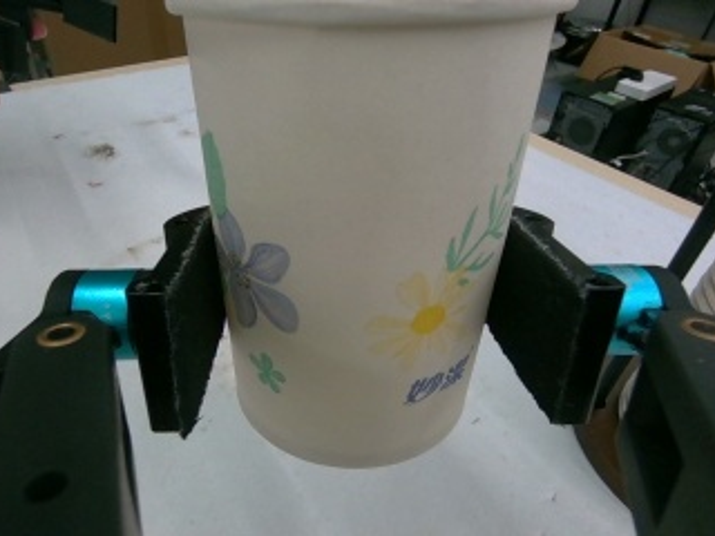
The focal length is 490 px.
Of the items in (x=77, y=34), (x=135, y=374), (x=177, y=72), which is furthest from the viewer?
(x=77, y=34)

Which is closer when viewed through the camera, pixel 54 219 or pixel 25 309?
pixel 25 309

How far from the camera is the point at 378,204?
61 mm

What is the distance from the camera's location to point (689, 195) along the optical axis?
1.778 meters

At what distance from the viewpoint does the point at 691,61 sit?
2.191 metres

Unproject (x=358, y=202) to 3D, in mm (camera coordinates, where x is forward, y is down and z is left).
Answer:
(61, -8, 0)

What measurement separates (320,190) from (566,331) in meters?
0.040

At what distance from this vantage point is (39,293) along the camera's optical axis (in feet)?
0.852

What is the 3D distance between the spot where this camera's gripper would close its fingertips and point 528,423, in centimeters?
15.8

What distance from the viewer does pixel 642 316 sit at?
0.075 m

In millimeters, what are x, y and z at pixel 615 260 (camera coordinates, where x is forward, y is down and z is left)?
(341, -5, -172)

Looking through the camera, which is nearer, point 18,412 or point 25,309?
point 18,412

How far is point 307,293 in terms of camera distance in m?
0.068

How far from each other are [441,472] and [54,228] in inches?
10.97

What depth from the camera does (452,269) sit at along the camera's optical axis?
0.231 feet

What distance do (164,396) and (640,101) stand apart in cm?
174.0

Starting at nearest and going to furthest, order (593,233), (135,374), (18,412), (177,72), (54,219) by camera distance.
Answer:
(18,412) → (135,374) → (54,219) → (593,233) → (177,72)

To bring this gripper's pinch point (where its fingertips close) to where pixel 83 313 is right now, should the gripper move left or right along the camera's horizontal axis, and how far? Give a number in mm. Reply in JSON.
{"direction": "left", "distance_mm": 36}

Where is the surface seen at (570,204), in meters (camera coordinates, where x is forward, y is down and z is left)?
(0.393, -0.050, -0.165)

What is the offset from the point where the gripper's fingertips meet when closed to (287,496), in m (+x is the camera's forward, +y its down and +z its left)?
(0.079, 0.085, 0.027)

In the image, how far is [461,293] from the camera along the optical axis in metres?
0.075

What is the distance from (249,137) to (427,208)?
2.4cm

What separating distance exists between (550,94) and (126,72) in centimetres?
249.9

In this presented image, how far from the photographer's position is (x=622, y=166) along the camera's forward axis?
162.3 cm

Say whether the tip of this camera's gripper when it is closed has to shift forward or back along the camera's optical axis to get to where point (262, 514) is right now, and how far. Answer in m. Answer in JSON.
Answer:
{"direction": "forward", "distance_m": 0.072}

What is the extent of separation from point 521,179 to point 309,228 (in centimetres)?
38.7

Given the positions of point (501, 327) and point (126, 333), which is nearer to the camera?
point (126, 333)
